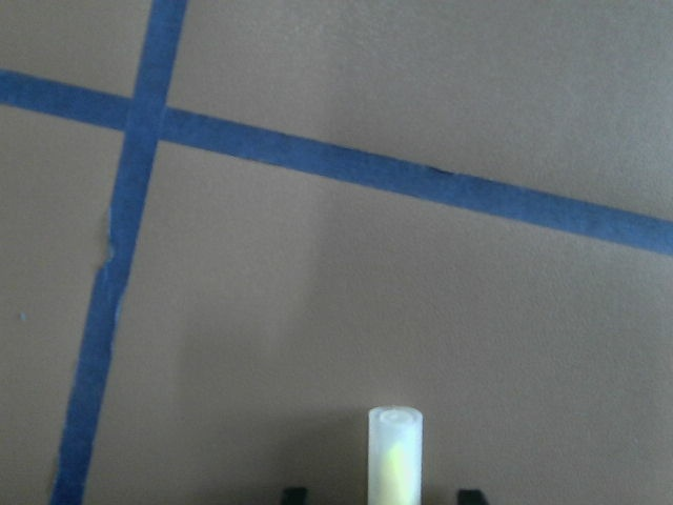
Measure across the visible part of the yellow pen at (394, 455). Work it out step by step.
Real size ≈ 1.6 cm
Edges: (368, 455), (422, 456)
Size in the image = √((422 - 368)² + (456 - 455)²) = 54 px
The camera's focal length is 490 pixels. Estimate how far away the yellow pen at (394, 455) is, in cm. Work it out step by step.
Distance from the camera = focal length · real size / size in the image = 490 · 1.6 / 54 = 14.5 cm
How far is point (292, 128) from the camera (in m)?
0.15
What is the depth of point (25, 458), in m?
0.15
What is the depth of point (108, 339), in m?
0.15
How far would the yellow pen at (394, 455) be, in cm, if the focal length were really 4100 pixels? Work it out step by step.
Distance from the camera = focal length · real size / size in the image = 4100 · 1.6 / 54 = 121.5 cm
